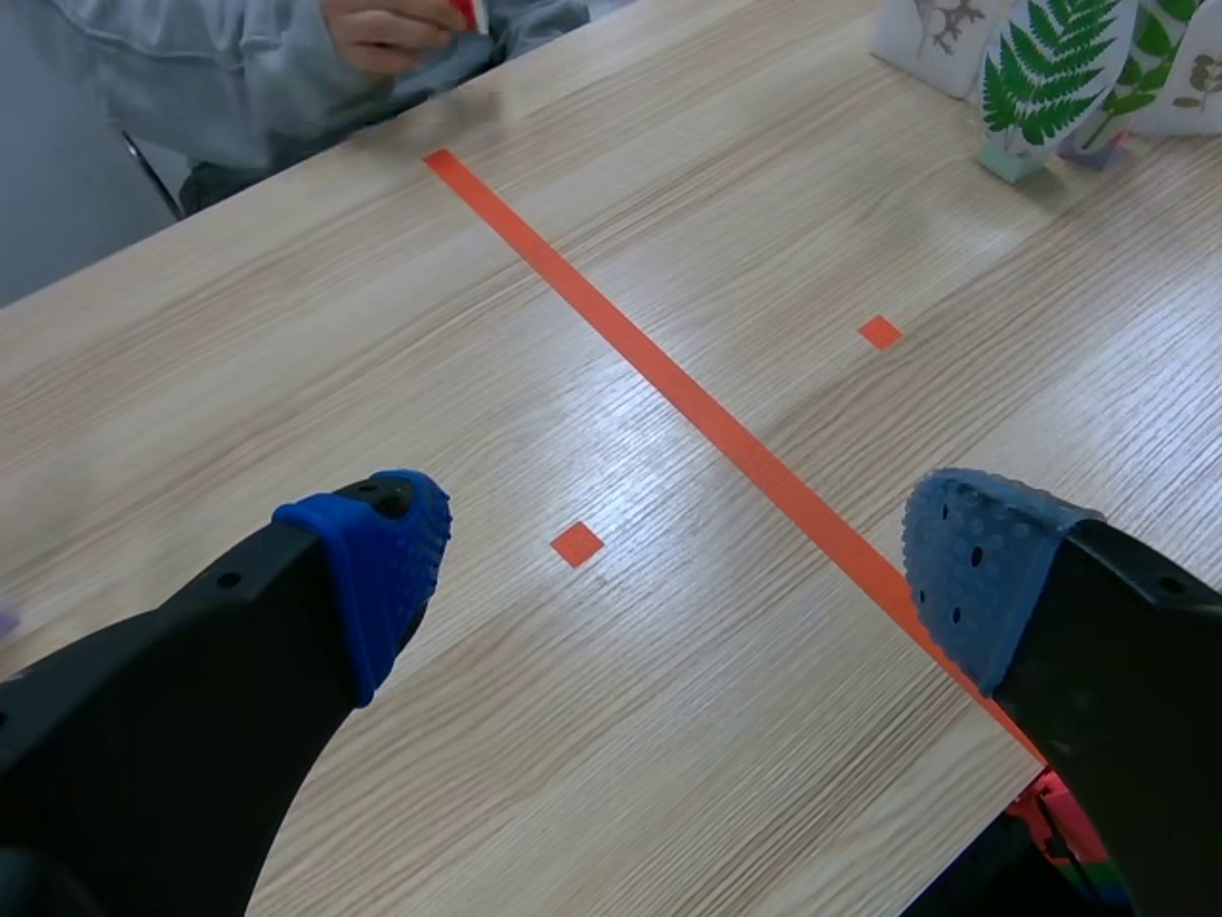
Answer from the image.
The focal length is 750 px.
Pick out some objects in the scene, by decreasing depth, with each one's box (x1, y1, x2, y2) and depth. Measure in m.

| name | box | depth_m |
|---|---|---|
| light green block | [980, 136, 1044, 183] | 0.489 |
| white card with leaf | [1067, 0, 1201, 153] | 0.457 |
| white card with leaf | [981, 0, 1136, 159] | 0.445 |
| orange tape square | [859, 315, 903, 350] | 0.436 |
| orange tape square | [552, 522, 603, 567] | 0.379 |
| orange tape strip | [426, 151, 1043, 760] | 0.367 |

